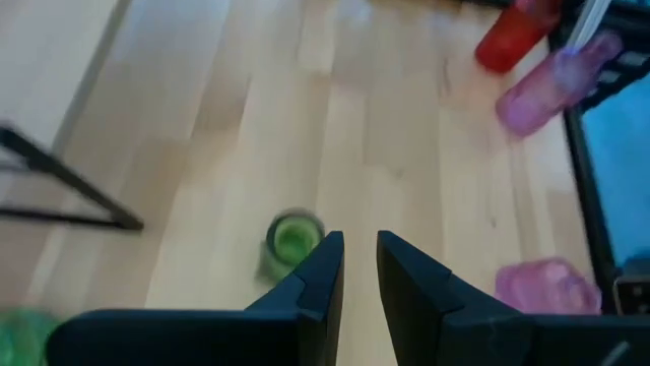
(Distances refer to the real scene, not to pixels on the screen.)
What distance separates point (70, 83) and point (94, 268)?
199mm

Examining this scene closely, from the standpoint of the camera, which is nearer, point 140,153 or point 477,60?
point 140,153

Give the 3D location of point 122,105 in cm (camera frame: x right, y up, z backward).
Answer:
(-21.7, 8.6, -34.4)

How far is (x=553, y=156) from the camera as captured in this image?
42.6cm

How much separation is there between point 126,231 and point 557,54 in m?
0.481

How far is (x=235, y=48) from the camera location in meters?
0.395

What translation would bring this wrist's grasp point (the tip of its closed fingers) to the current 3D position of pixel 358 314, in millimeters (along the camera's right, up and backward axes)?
(18, -103, -203)

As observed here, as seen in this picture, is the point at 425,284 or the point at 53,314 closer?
the point at 425,284

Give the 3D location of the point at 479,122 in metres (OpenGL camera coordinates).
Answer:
(0.196, 0.083, -0.423)

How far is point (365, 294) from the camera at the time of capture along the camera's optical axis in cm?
32.0

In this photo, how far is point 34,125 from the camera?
0.319 m

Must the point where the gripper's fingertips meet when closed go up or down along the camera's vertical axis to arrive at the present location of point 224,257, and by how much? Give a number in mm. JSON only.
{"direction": "down", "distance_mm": 48}

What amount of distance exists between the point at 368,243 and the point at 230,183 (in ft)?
0.506

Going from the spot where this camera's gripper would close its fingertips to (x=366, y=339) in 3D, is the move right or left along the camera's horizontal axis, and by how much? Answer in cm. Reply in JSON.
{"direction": "right", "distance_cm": 2.5}

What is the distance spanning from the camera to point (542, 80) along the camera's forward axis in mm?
374

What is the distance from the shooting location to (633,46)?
53.8cm

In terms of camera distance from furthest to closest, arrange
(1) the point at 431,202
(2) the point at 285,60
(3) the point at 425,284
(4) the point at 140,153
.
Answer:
(2) the point at 285,60, (1) the point at 431,202, (4) the point at 140,153, (3) the point at 425,284

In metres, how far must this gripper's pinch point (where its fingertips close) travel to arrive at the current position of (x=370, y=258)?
0.233

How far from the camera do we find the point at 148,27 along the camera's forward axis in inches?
15.08

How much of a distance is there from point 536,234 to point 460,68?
237 millimetres

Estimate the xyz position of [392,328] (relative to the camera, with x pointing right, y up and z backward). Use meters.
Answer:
(0.017, -0.038, -0.088)

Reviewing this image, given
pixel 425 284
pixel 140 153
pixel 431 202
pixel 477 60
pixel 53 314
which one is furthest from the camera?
pixel 477 60

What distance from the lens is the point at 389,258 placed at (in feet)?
0.286

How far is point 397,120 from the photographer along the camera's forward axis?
400 millimetres

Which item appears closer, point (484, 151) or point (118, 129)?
point (118, 129)

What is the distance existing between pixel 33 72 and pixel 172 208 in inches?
8.28

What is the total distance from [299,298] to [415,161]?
344 mm
